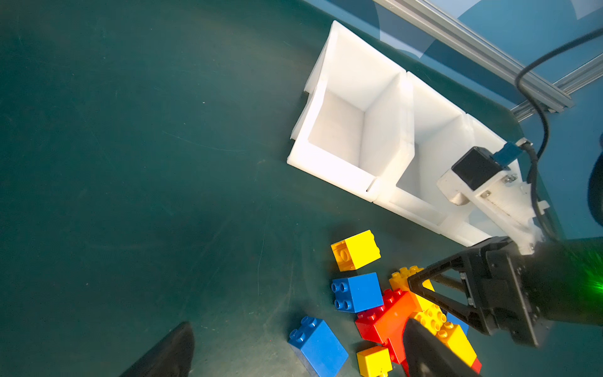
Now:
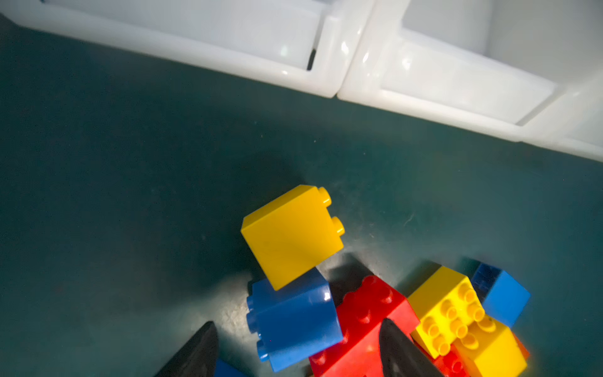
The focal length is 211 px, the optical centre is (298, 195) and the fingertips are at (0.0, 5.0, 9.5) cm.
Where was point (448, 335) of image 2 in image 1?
[431, 326]
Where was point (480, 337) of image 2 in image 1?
[447, 331]
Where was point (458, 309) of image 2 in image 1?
[432, 314]
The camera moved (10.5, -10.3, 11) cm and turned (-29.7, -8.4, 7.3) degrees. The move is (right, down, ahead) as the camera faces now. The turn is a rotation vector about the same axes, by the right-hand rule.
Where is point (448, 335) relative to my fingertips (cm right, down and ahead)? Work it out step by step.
In image 1: (431, 326)
Lens distortion: small
Without the rotation = (431, 326) rotated by (29.7, 8.4, -7.3) degrees = (463, 191)
Parallax in y = 191 - 335 = -144 px
Pixels from centre = 191 - 195 = -4 px
Depth = (focal length · move down - pixels from centre · move ahead) / parallax = (211 · (-10.3) - (-4) · 11) / (-144) = (-2173.3 - (-44)) / (-144) = -2129.3 / (-144) = 14.8 cm
Right of the camera ≈ 10.6 cm
Down from the camera ≈ 9.2 cm
From the fingertips = (right, down, depth) - fingertips = (10.6, 9.2, 14.8) - (0.0, 5.0, 9.5) = (10.6, 4.2, 5.3) cm
Is that point where the fingertips would close? no
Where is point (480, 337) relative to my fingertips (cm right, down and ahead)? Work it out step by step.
In image 1: (447, 331)
Lens distortion: small
Without the rotation = (447, 331) rotated by (29.7, 8.4, -7.3) degrees = (479, 194)
Parallax in y = 194 - 337 = -143 px
Pixels from centre = 194 - 195 = -1 px
Depth = (focal length · move down - pixels from centre · move ahead) / parallax = (211 · (-10.3) - (-1) · 11) / (-143) = (-2173.3 - (-11)) / (-143) = -2162.3 / (-143) = 15.1 cm
Right of the camera ≈ 13.1 cm
Down from the camera ≈ 9.5 cm
From the fingertips = (right, down, depth) - fingertips = (13.1, 9.5, 15.1) - (0.0, 5.0, 9.5) = (13.1, 4.5, 5.6) cm
Is that point where the fingertips would close? no
